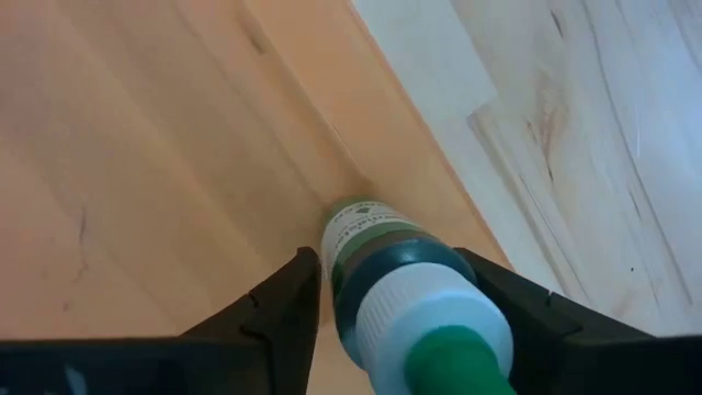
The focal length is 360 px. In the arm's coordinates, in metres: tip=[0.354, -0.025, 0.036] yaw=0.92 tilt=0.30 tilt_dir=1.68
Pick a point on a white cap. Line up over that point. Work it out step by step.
White cap: pixel (422, 300)
Where the gripper would land: (351, 224)
Error right in the picture ≈ -0.009 m, after correcting for the viewing angle (in raw pixels, the point is right of the landing spot)
Error up in the picture ≈ 0.008 m, after correcting for the viewing angle (in raw pixels, the point is below the landing spot)
Picture right, in the arm's axes = (cos(yaw), sin(yaw)) = (cos(0.92), sin(0.92)) = (0.606, 0.796)
Picture up, in the arm's axes = (-sin(yaw), cos(yaw)) = (-0.796, 0.606)
Move = error right * picture right + error up * picture up = -0.009 * (0.606, 0.796) + 0.008 * (-0.796, 0.606) = (-0.012, -0.002) m
Goal = tip + move = (0.354, -0.025) + (-0.012, -0.002) = (0.342, -0.027) m
Length of the move = sqrt((-0.012)^2 + (-0.002)^2) = 0.012 m
Lined up before the move (within 0.02 m)? 0.012 < 0.02, so yes
